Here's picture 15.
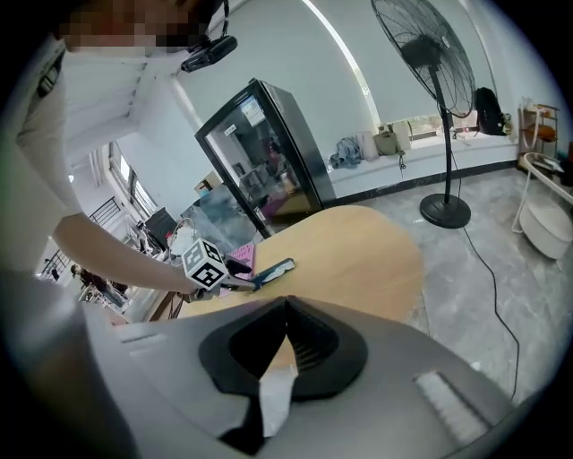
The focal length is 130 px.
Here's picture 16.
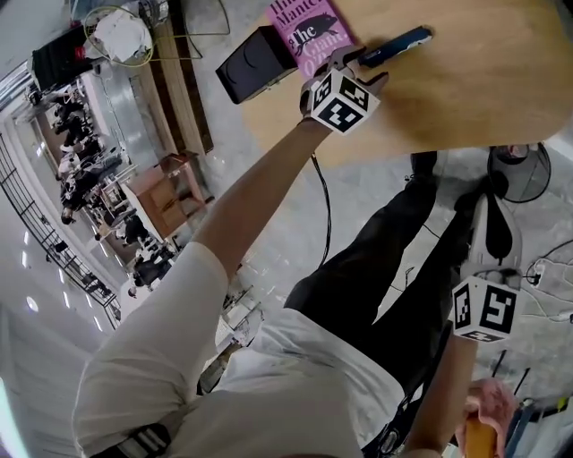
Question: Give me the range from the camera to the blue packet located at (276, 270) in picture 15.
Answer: 16.0 inches

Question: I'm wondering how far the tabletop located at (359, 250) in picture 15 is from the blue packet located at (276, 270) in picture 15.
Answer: 9.9 inches

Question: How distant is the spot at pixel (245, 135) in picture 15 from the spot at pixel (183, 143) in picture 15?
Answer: 63.6 inches

